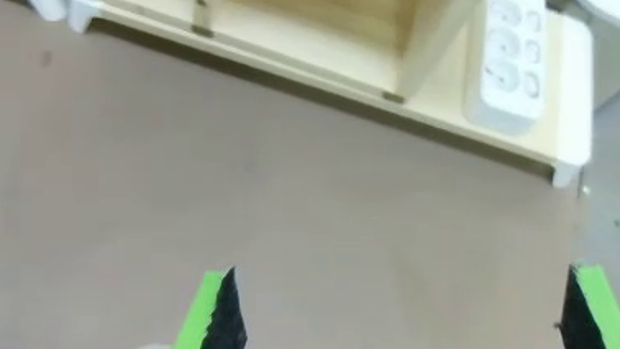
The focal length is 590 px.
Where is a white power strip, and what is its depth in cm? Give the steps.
Pixel: (509, 28)
Endpoints: (469, 49), (544, 53)
Apparent size = sqrt((544 - 469)^2 + (53 - 49)^2) = 75 px
Actual size: about 7.9 cm
Distance = focal length * actual size / apparent size = 590 * 7.9 / 75 = 62.1 cm
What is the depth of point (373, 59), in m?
0.562
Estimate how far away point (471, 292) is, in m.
0.559
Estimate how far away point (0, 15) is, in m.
0.533
